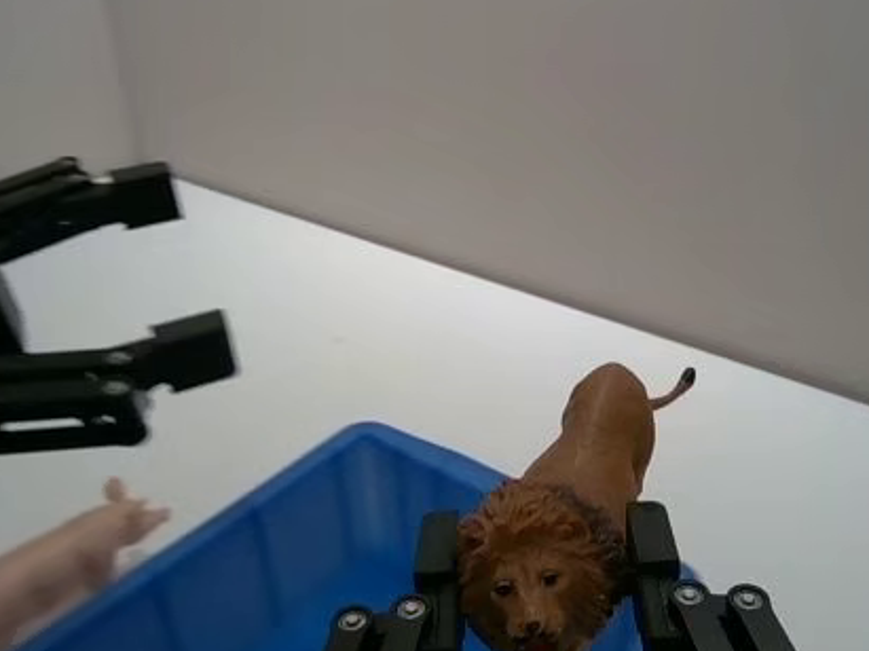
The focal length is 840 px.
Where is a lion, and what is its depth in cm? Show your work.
Pixel: (567, 514)
Endpoints: (486, 499), (625, 543)
Size in the image = sqrt((625 - 486)^2 + (543 - 499)^2) = 146 px
True size: about 2.7 cm
Distance = focal length * true size / size in the image = 840 * 2.7 / 146 = 15.5 cm
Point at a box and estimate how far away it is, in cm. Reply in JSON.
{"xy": [248, 599], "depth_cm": 34.8}
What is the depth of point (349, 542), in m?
0.396
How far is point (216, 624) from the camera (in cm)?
33.6
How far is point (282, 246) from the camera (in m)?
0.731
